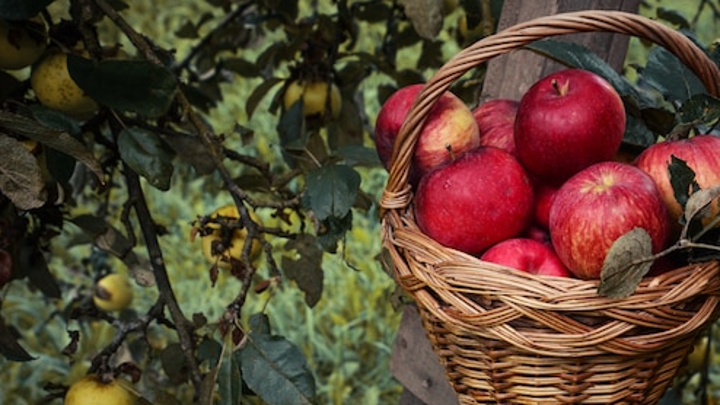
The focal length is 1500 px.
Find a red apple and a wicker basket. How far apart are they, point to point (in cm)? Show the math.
Red apple: pixel (604, 214), depth ≈ 96.1 cm
Wicker basket: pixel (553, 319), depth ≈ 94.5 cm
Difference in the image plane ≈ 7.4 cm
Depth difference = 96.1 − 94.5 = 1.6 cm
Distance = √(difference in the image plane² + depth difference²) = √(7.4² + 1.6²) = 7.6 cm
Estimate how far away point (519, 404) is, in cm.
101.0
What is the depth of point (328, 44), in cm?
145.5
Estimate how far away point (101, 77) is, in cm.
109.3
